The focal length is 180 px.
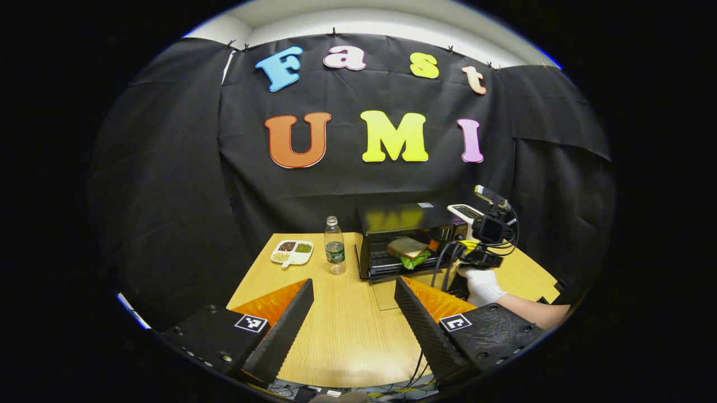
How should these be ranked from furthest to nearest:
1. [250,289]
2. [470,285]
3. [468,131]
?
[468,131], [250,289], [470,285]

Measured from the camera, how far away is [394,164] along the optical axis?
0.812 metres

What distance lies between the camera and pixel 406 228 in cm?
45.5

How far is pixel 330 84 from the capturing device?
648 mm

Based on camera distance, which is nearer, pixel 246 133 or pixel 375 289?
pixel 375 289

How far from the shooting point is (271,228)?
0.858 m

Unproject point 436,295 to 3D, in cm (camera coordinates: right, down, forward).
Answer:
(5.9, 7.5, 10.6)

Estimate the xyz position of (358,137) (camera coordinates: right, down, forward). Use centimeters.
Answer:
(0.8, -35.1, 75.5)

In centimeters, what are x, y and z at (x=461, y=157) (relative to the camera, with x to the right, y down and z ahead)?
(57.4, -30.2, 82.0)

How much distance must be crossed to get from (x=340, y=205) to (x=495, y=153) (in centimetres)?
98.6

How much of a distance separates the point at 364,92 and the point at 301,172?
525 mm

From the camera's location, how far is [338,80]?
64.2cm

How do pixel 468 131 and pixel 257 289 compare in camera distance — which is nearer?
pixel 257 289

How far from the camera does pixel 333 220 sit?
1.600ft

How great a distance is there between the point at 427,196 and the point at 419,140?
325 millimetres

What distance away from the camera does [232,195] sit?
2.401ft

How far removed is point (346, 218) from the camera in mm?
864

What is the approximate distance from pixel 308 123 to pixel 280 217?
525 millimetres

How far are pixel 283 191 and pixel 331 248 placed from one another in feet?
1.503

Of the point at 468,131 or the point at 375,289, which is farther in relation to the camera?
the point at 468,131

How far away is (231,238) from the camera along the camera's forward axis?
2.407ft

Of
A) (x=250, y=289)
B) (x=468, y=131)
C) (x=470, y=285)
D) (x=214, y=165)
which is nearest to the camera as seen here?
(x=470, y=285)

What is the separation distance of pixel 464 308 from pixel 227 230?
0.950 metres
